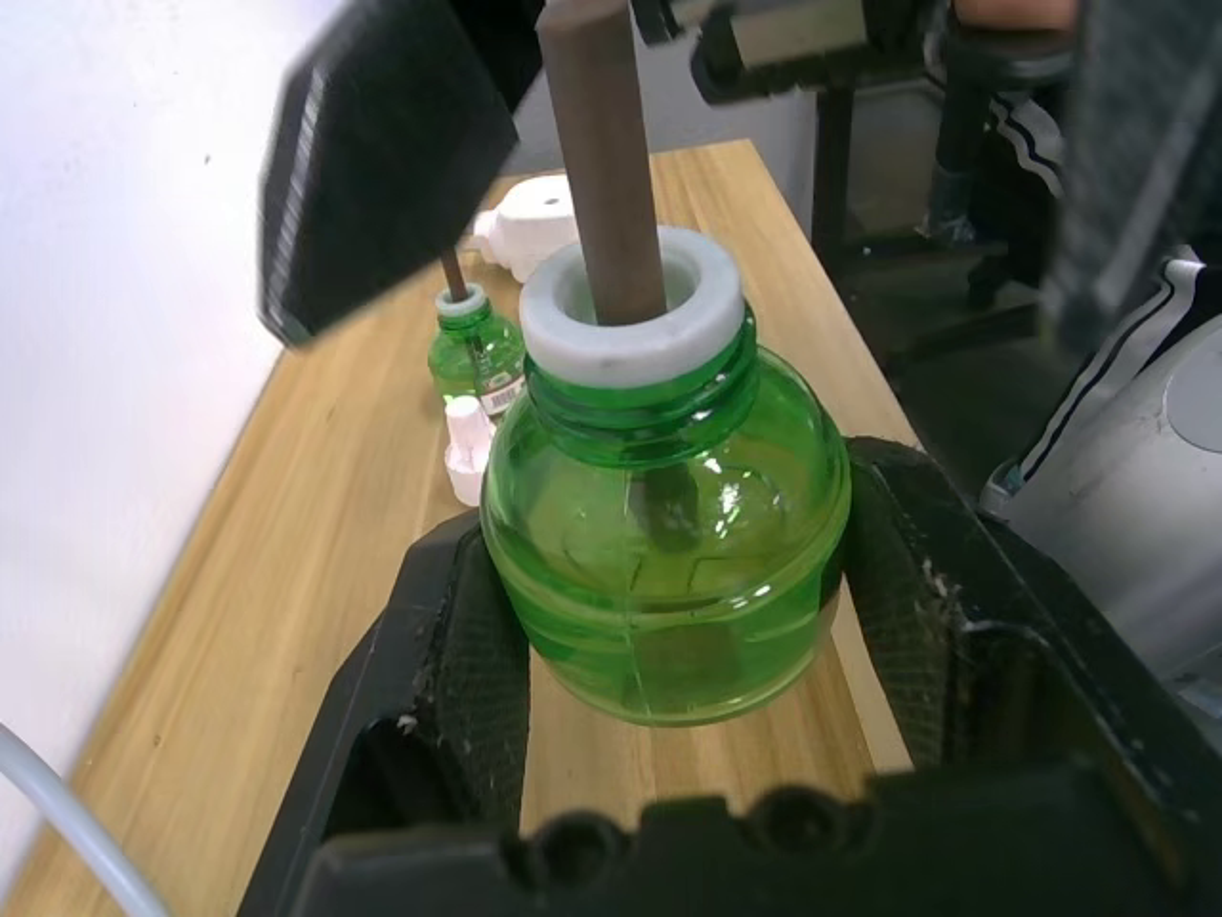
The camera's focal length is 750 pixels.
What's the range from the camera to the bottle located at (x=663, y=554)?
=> Depth: 3.0 inches.
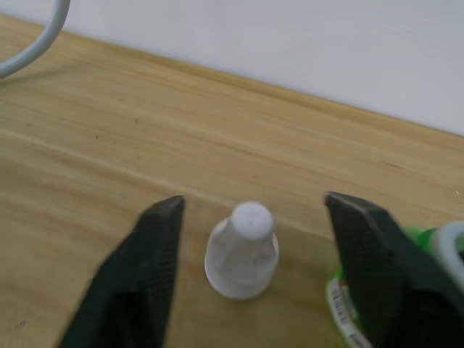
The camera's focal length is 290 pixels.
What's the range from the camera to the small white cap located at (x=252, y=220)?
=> Depth: 3.6 inches.
